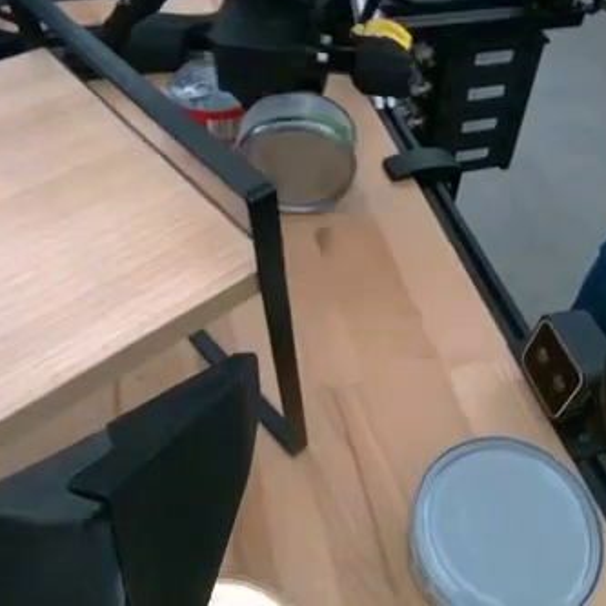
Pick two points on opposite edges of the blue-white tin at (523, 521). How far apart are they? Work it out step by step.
Real size ~ 8.9 cm
Endpoints: (412, 521), (603, 521)
Size in pixels = 603 - 412 = 191 px
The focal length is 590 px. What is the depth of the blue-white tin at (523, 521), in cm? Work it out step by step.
Distance = focal length * real size / size in pixels = 590 * 8.9 / 191 = 27.5 cm
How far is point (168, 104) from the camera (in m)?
0.206
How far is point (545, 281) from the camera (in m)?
1.443
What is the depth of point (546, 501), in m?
0.275
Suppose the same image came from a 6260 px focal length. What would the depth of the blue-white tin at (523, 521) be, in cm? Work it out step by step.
Distance = focal length * real size / size in pixels = 6260 * 8.9 / 191 = 291.7 cm
